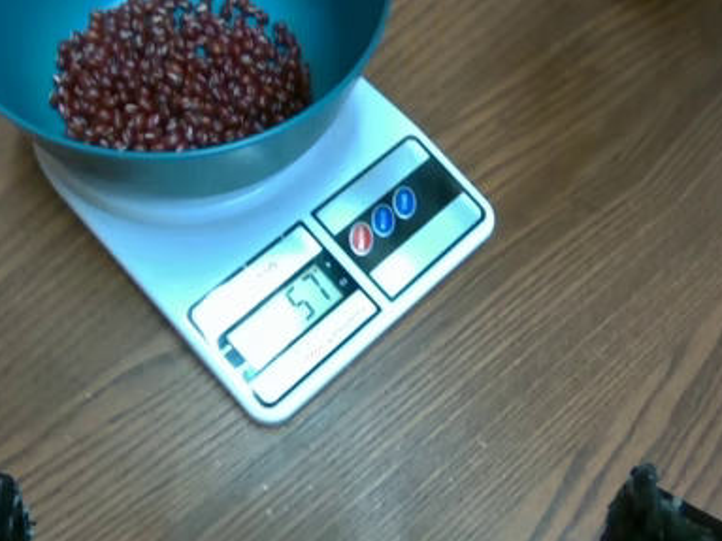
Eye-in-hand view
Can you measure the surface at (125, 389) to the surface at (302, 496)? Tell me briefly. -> Best guess: 9.1 cm.
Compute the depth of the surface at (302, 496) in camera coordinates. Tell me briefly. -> 25.6 cm from the camera.
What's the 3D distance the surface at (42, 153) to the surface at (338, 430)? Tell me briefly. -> Around 18.0 cm, point to point.
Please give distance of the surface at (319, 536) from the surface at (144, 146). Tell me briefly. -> Just about 17.9 cm.
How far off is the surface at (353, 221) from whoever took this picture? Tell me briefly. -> Around 28.6 cm.
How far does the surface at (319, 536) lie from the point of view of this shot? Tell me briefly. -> Close to 25.1 cm.
